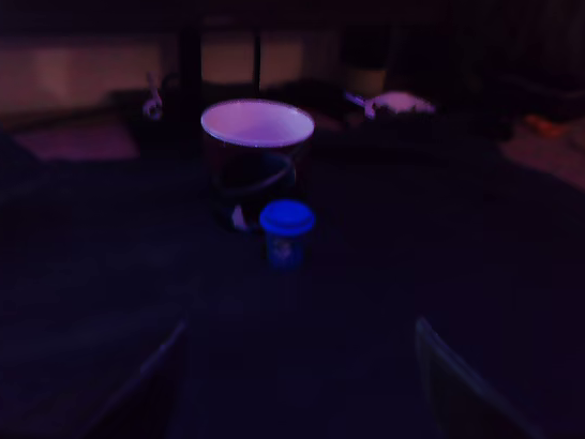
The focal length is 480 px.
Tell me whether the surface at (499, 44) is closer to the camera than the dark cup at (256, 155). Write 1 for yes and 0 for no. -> 0
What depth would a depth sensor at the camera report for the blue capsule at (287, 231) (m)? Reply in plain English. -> 0.308 metres or so.
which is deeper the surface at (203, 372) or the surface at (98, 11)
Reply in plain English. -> My answer is the surface at (98, 11).
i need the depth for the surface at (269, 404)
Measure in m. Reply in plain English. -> Maybe 0.237 metres.
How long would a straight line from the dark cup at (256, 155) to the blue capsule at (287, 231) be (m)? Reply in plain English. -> They're about 0.057 metres apart.
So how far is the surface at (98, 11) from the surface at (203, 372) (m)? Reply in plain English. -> ~0.342 metres
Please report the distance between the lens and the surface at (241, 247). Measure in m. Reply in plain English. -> Its depth is about 0.345 metres.
